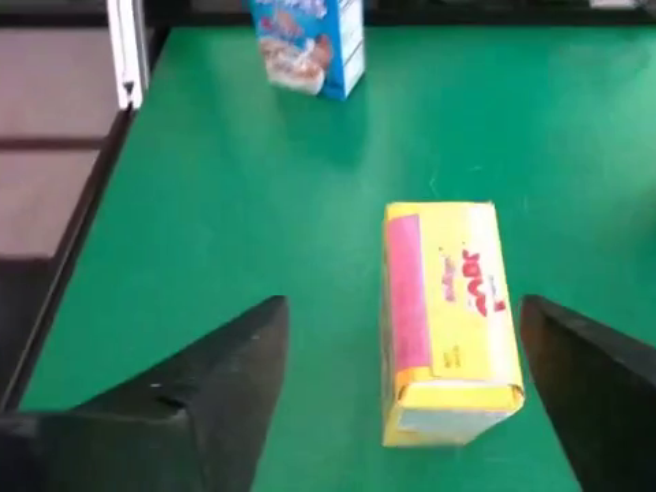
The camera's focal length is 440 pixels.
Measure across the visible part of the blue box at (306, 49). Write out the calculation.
Real size ~ 8.2 cm
Endpoints: (260, 49), (362, 49)
Size in pixels = 362 - 260 = 102 px
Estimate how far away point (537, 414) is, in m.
0.244
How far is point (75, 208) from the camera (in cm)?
32.0
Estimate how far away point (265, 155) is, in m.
0.340
